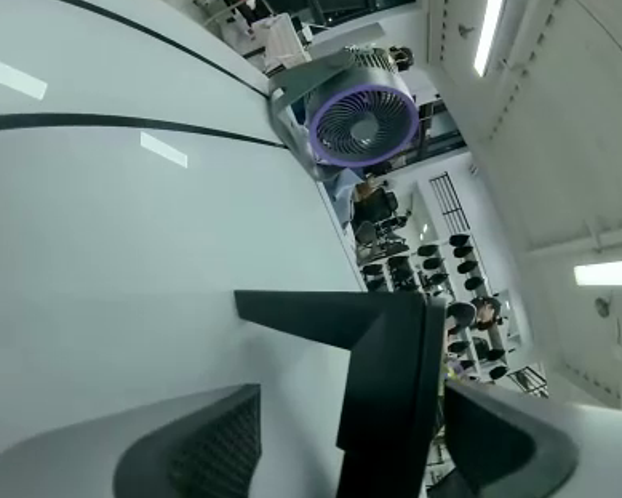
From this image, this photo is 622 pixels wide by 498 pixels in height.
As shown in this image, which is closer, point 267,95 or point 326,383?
point 326,383

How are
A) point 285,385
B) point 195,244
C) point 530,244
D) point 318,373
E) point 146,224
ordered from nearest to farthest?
point 146,224
point 195,244
point 285,385
point 318,373
point 530,244

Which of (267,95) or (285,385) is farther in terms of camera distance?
(267,95)

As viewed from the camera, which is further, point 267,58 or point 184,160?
point 267,58

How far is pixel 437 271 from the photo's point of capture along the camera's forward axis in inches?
113.48

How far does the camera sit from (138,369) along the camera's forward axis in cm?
7.9

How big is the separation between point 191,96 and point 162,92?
3.1cm

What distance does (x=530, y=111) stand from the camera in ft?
6.276

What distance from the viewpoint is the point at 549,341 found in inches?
99.94

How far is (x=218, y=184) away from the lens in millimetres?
167

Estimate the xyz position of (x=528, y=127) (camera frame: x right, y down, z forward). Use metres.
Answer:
(2.501, -1.549, 2.058)

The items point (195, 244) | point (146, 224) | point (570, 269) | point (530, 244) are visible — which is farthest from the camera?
point (530, 244)

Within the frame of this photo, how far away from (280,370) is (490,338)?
354.4cm

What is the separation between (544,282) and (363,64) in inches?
158.42

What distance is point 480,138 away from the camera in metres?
3.174

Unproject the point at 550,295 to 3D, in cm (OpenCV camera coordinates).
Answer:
(339.5, 61.1, 241.3)

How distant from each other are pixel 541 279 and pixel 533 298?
1.471ft

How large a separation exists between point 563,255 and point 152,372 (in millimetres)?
3544

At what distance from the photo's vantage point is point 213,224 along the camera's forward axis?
150mm

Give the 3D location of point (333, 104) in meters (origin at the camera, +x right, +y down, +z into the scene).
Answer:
(0.024, -0.190, 0.299)

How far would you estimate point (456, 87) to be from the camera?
133.80 inches

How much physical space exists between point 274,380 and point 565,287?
374.1 cm

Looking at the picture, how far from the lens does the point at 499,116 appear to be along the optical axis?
253.9 centimetres
